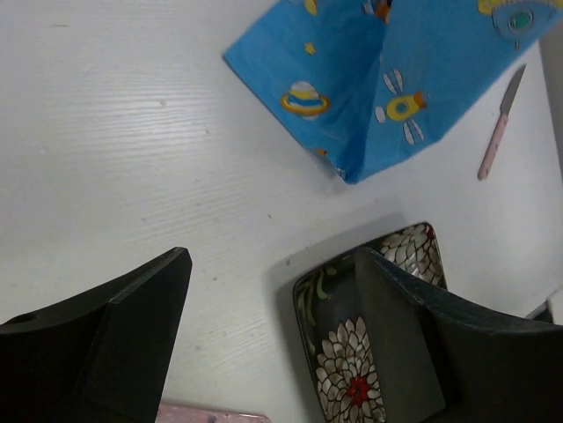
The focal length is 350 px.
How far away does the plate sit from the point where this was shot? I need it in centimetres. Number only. 33.8
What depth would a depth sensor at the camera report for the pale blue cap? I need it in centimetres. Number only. Can't see any pale blue cap
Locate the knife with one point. column 497, row 131
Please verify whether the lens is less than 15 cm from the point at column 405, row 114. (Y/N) N
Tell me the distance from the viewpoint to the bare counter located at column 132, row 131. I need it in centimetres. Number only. 25.5
